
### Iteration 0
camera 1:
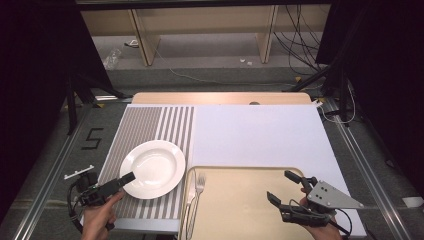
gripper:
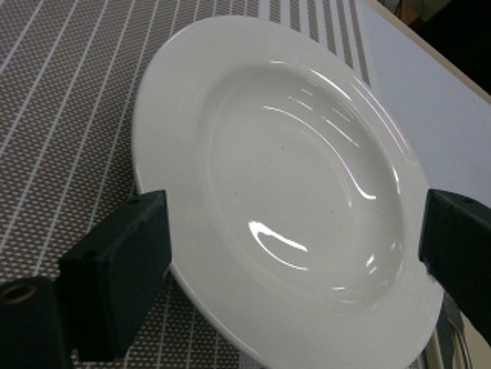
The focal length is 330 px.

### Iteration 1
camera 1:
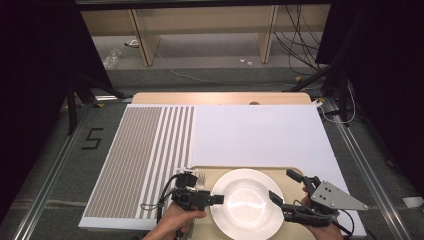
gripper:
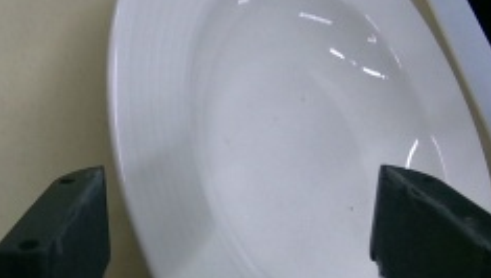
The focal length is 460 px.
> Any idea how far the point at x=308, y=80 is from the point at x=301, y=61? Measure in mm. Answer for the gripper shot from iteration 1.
around 9 mm
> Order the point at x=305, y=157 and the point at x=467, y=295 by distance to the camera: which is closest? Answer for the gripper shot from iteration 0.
the point at x=467, y=295
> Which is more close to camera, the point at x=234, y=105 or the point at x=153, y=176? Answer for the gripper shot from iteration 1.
the point at x=153, y=176
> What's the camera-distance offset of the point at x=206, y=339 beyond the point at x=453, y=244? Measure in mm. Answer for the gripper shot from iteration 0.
around 68 mm
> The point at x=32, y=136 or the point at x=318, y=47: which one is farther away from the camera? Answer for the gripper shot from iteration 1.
the point at x=318, y=47
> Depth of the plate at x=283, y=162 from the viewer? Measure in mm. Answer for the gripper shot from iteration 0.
around 210 mm
